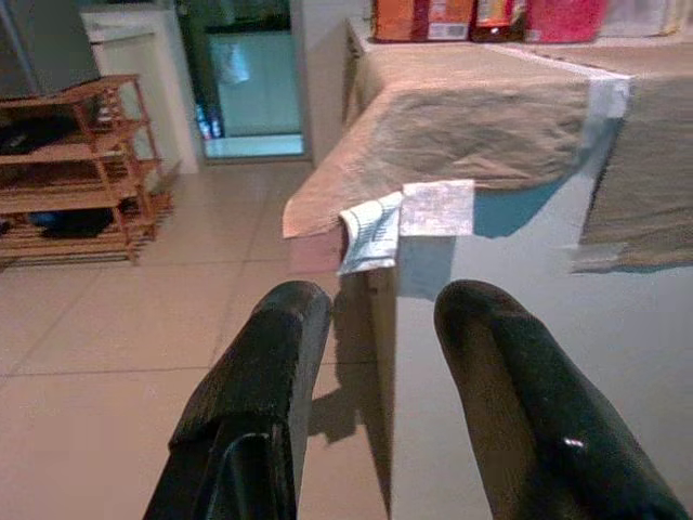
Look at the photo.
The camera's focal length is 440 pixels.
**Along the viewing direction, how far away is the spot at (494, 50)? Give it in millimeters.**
Approx. 591 millimeters

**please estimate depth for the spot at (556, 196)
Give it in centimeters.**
Approx. 42.5 centimeters

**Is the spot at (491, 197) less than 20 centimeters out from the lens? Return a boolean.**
False

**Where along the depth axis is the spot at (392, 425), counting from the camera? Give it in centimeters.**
Approx. 63.1 centimeters

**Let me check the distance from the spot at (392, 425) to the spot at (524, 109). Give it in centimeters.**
Approx. 45.6 centimeters

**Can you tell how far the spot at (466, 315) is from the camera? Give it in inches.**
Approx. 3.5 inches

